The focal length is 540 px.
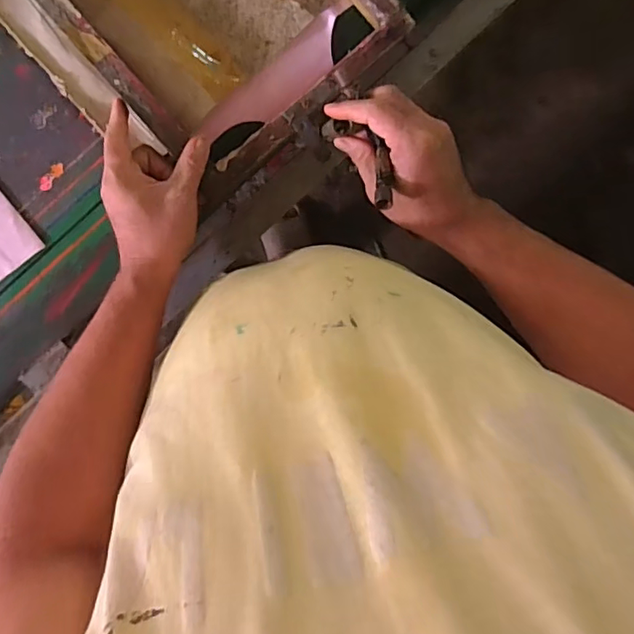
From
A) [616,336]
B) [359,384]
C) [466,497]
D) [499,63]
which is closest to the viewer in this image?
[466,497]

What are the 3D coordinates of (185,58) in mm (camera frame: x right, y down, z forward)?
(-135, -266, 501)

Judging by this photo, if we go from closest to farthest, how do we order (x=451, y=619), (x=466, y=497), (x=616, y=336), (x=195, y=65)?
(x=451, y=619)
(x=466, y=497)
(x=616, y=336)
(x=195, y=65)

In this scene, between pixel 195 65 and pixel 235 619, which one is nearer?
pixel 235 619

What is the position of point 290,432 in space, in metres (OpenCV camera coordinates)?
(-0.017, 0.058, 0.306)

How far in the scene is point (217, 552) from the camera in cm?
26.2

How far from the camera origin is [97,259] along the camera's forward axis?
535 mm

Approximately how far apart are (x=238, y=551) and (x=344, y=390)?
0.325 ft

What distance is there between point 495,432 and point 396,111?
0.917ft

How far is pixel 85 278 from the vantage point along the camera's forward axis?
0.536 metres

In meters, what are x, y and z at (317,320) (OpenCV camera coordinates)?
(-0.003, -0.002, 0.367)

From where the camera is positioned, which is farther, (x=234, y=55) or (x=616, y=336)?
(x=234, y=55)

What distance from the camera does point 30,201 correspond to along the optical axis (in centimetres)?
50.6

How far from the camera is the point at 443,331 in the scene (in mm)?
353

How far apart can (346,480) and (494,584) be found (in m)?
0.071

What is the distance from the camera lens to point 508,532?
24.5 centimetres

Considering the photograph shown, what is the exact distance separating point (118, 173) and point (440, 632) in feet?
1.274

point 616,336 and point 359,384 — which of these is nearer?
point 359,384

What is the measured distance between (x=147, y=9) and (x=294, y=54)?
0.157 m

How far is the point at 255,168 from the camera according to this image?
19.67 inches

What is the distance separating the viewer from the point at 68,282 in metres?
0.531

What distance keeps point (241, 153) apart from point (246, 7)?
0.160m

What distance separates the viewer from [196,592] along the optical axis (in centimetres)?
25.2
